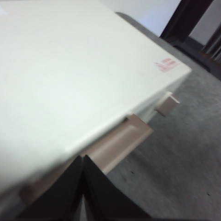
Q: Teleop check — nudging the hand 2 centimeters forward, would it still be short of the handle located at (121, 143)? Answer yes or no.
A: yes
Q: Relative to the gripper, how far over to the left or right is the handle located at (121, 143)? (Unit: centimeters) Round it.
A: Around 3 centimeters to the right.
